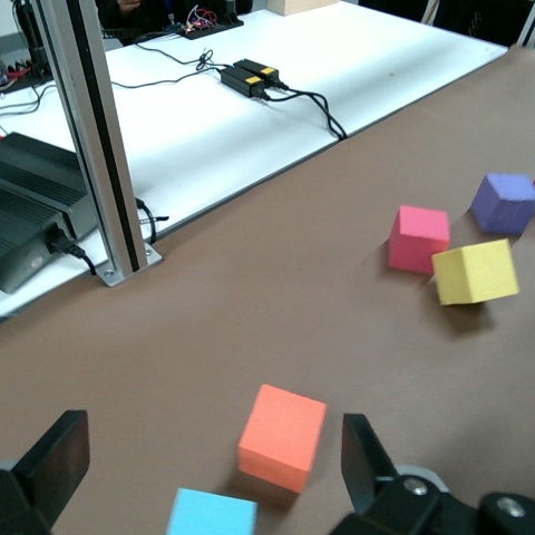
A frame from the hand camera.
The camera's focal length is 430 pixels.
With y measured upward from the image's bottom edge, is the y of the orange block at (282, 429) greater than the y of the light blue block at (201, 513)?
=> yes
Which way, left or right in the image, would the orange block at (282, 429) be shoved if the light blue block at (201, 513) were pushed straight into it?
=> right
A stop to keep the orange block at (282, 429) from being dragged toward the gripper should go on which side of the orange block at (282, 429), left or right, in the camera's view?
=> left
